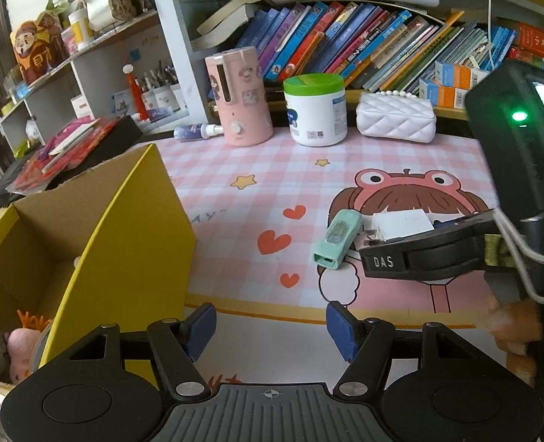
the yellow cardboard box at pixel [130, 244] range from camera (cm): 16.5
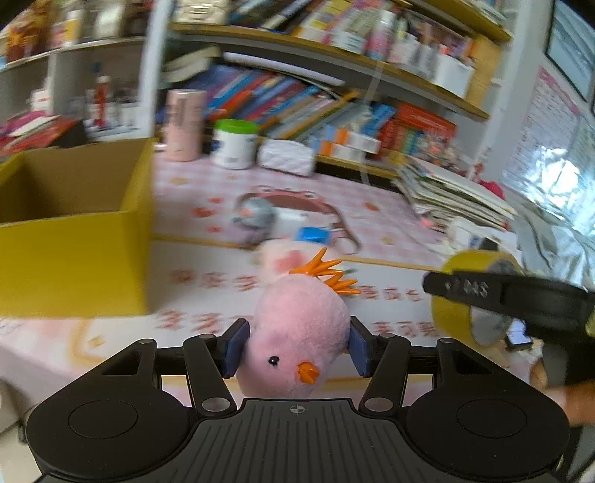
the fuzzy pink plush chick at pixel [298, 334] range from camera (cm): 11.8
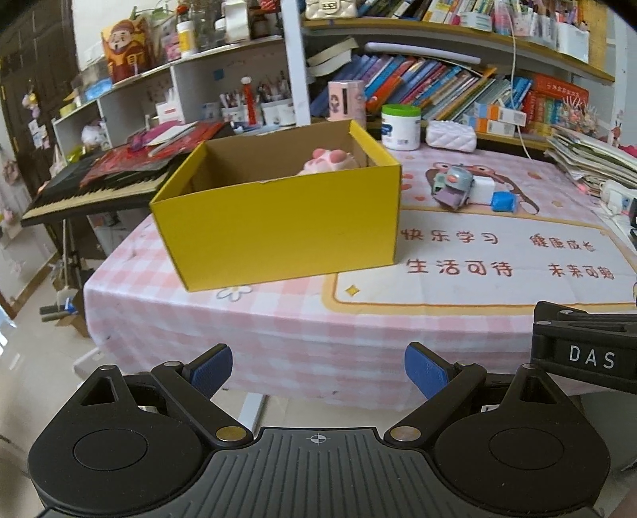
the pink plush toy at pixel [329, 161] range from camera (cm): 38.6
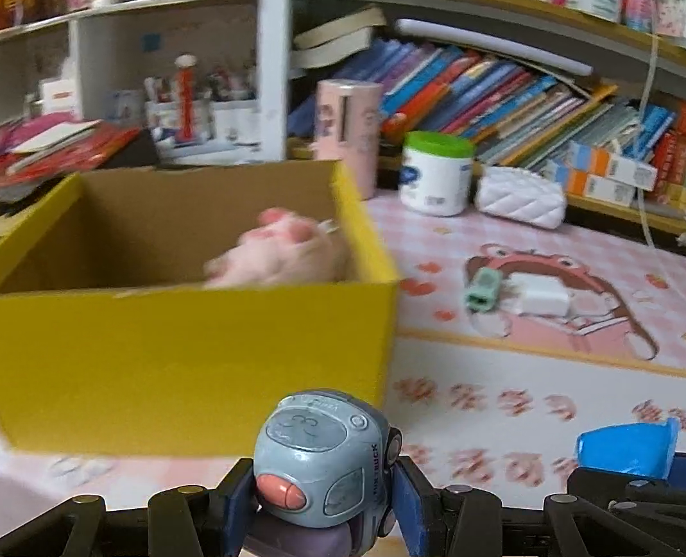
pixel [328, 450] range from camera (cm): 12.3
